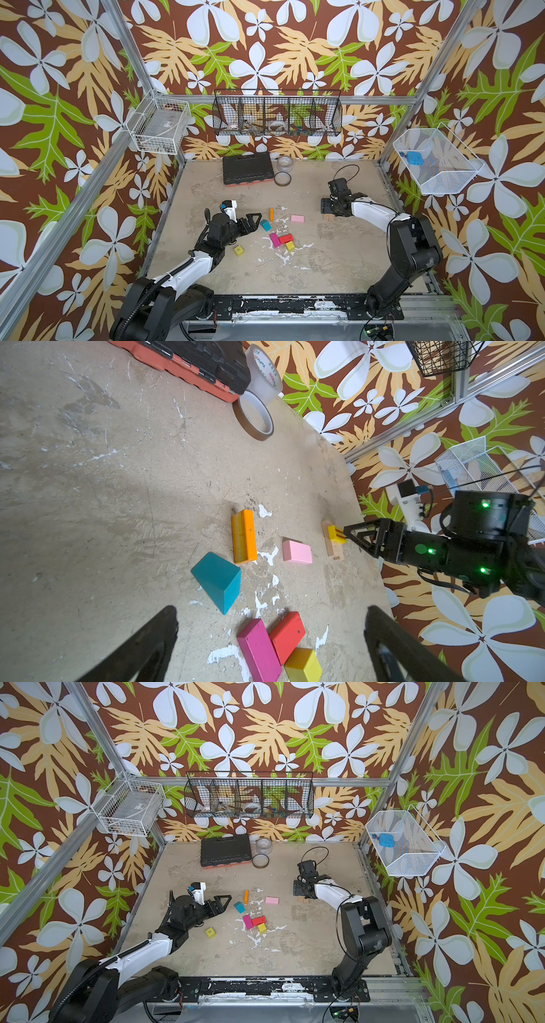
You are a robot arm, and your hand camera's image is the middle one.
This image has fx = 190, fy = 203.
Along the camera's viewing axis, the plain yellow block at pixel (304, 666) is 22.4 cm out.
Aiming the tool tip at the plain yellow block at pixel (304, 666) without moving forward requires 4.0 cm to the right and 16.7 cm down.
